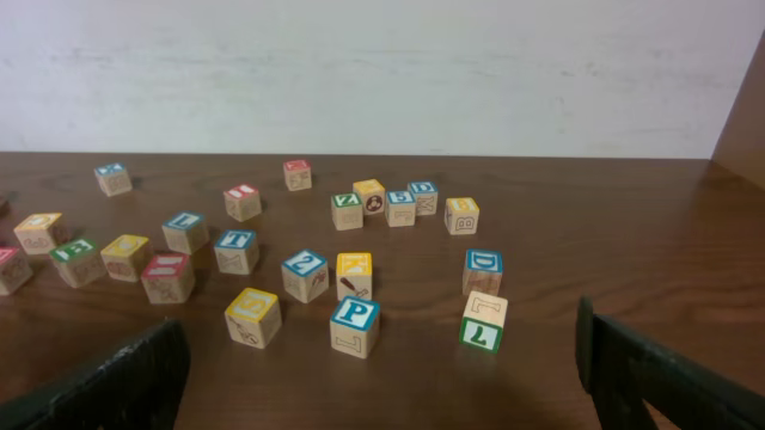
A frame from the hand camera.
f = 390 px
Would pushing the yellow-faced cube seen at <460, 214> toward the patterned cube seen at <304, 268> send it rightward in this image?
no

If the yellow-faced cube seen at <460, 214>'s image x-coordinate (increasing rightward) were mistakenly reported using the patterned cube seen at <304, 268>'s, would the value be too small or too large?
too small

